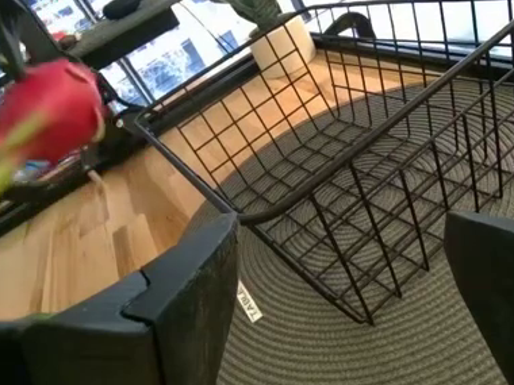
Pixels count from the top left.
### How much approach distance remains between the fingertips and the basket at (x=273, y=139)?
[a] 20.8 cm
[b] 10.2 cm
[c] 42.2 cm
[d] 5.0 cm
[c] 42.2 cm

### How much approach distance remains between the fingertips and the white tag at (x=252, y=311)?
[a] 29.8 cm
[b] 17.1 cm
[b] 17.1 cm

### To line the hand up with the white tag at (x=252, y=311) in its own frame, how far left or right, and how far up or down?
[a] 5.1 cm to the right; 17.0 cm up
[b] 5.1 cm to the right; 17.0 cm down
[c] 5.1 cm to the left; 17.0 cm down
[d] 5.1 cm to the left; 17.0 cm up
[c] 5.1 cm to the left; 17.0 cm down

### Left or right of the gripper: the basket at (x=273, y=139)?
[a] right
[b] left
[b] left

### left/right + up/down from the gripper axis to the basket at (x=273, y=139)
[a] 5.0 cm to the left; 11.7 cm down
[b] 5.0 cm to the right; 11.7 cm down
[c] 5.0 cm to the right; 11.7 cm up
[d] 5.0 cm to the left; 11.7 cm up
[a] 5.0 cm to the left; 11.7 cm down

